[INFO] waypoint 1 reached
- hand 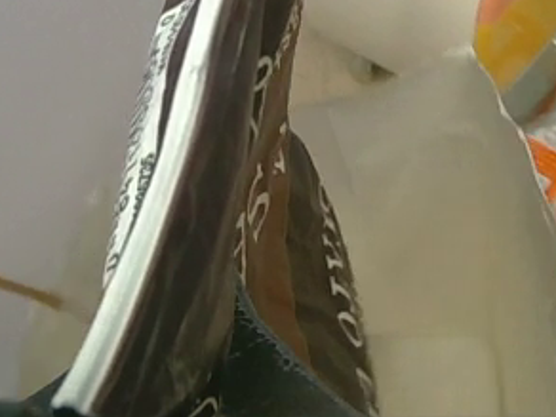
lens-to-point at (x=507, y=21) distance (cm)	47
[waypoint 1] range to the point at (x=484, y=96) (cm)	28
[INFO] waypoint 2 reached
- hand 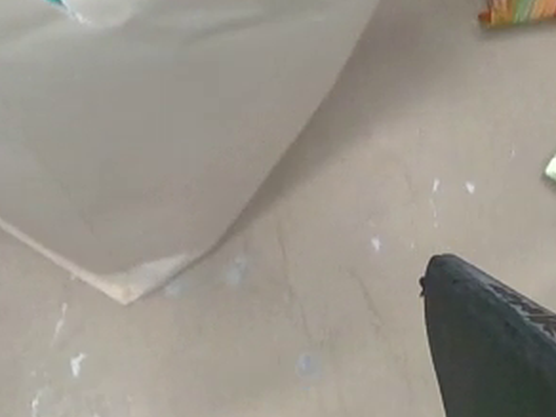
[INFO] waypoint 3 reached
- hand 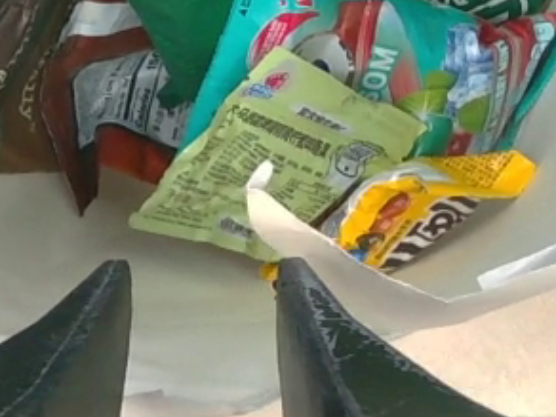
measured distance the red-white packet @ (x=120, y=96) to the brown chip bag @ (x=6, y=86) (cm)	8
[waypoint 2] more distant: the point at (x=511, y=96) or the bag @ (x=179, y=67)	point at (x=511, y=96)
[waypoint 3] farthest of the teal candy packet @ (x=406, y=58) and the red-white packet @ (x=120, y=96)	red-white packet
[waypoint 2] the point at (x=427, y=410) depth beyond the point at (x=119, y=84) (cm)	20
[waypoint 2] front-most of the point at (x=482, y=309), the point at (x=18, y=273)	point at (x=482, y=309)
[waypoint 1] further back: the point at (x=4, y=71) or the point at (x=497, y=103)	point at (x=4, y=71)
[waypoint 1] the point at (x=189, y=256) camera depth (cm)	7
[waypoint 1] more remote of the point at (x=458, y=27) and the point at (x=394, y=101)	point at (x=458, y=27)
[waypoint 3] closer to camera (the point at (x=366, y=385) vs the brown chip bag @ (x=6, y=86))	point at (x=366, y=385)
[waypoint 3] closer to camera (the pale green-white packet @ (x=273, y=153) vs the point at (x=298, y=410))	point at (x=298, y=410)
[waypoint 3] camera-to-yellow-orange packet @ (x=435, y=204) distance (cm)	30
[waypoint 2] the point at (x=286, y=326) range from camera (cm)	45
